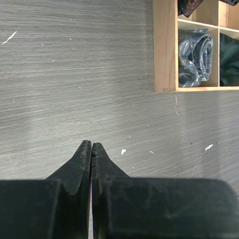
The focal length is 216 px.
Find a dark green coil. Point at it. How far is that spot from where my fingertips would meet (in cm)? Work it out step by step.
Where the fingertips would meet: pixel (90, 146), depth ≈ 14.9 cm
Dark green coil: pixel (234, 60), depth ≈ 40.7 cm
Ahead = object depth - fingertip depth = 40.7 - 14.9 = 25.8 cm
Right of the fingertips ≈ 27.1 cm
Down from the fingertips ≈ -13.4 cm
Distance = √(ahead² + right² + down²) = √(25.8² + 27.1² + (-13.4)²) = 39.7 cm
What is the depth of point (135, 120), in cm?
37.3
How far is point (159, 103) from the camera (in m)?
0.396
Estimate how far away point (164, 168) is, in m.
0.413
